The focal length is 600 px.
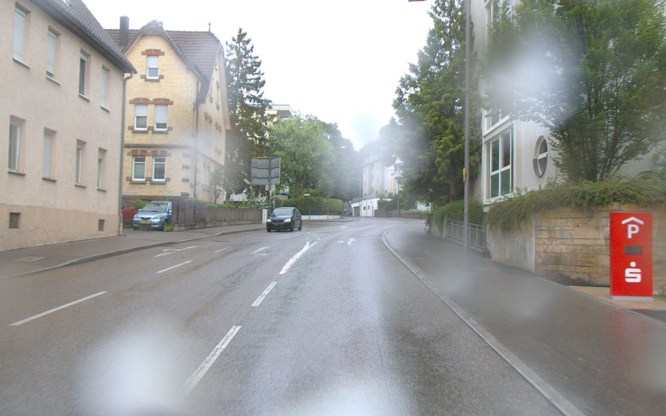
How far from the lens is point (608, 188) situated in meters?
11.7

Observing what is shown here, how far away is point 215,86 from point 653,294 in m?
37.0

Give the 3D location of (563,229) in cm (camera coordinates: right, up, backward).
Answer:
(482, -43, -1253)

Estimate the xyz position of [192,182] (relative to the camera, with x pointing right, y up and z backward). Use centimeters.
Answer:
(-900, 154, -3840)

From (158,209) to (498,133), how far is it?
19005mm

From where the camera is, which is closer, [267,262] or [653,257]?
[653,257]

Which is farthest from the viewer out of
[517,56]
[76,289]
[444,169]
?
[444,169]

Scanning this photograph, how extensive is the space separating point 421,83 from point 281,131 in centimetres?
4102

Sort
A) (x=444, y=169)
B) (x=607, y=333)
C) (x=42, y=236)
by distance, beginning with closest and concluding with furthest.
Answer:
(x=607, y=333), (x=42, y=236), (x=444, y=169)

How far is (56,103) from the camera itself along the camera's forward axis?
62.5 feet

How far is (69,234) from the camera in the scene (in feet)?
66.1

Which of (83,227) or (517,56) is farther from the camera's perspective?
(83,227)

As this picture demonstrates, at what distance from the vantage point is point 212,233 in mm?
31202

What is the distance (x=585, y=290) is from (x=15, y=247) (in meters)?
14.6

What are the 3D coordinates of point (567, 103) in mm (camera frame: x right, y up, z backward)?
(6125, 2610, -15641)

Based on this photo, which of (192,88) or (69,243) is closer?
(69,243)

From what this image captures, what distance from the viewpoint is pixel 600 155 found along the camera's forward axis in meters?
14.9

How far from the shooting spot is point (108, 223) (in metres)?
23.5

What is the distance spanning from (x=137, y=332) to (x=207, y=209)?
28.9 metres

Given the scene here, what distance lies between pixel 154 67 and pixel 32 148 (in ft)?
69.4

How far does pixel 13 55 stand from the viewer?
1653cm

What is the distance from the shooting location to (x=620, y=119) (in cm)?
1341

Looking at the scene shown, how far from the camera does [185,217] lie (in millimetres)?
32034
